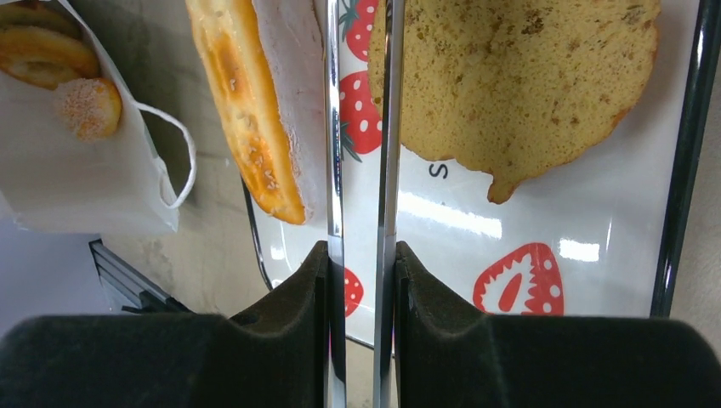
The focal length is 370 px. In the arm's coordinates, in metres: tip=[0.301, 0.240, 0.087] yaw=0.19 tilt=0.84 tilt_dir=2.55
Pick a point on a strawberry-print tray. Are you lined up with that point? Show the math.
Strawberry-print tray: pixel (554, 252)
Where the gripper would land if it went straight down: (445, 203)
Error right in the picture: about 0.058 m
Error up in the picture: about -0.013 m
Picture right, in the arm's axes = (cos(yaw), sin(yaw)) = (cos(0.19), sin(0.19)) = (0.982, 0.189)
Picture up, in the arm's axes = (-sin(yaw), cos(yaw)) = (-0.189, 0.982)
Move = error right * picture right + error up * picture up = 0.058 * (0.982, 0.189) + (-0.013) * (-0.189, 0.982) = (0.059, -0.002) m
Target = tip + move = (0.301, 0.240) + (0.059, -0.002) = (0.360, 0.238) m
Distance to move = sqrt(0.059^2 + (-0.002)^2) = 0.059 m
Lined up (within 0.02 m)? 0.059 >= 0.02, so no
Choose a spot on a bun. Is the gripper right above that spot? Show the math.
Bun: pixel (256, 37)
Where the gripper would land if it went straight down: (445, 203)
Error right in the picture: about -0.090 m
Error up in the picture: about 0.087 m
Picture right, in the arm's axes = (cos(yaw), sin(yaw)) = (cos(0.19), sin(0.19)) = (0.982, 0.189)
Picture up, in the arm's axes = (-sin(yaw), cos(yaw)) = (-0.189, 0.982)
Move = error right * picture right + error up * picture up = -0.090 * (0.982, 0.189) + 0.087 * (-0.189, 0.982) = (-0.105, 0.068) m
Target = tip + move = (0.301, 0.240) + (-0.105, 0.068) = (0.196, 0.308) m
Distance to move = sqrt((-0.105)^2 + 0.068^2) = 0.125 m
Lined up (within 0.02 m)? 0.125 >= 0.02, so no
